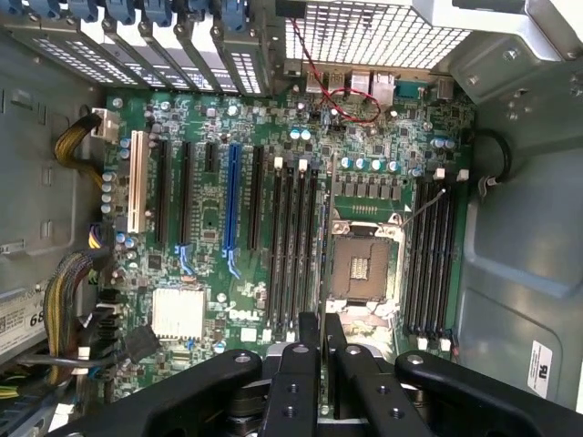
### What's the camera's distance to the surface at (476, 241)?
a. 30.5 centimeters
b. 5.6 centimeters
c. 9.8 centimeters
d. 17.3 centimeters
a

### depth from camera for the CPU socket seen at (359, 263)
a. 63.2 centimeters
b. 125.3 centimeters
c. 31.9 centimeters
c

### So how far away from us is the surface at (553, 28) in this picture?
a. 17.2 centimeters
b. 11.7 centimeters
a

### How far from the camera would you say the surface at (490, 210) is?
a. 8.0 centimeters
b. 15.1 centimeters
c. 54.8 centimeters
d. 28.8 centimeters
d

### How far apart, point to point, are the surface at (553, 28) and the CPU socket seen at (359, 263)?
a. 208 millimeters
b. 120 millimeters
a

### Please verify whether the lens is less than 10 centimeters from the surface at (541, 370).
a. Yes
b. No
b

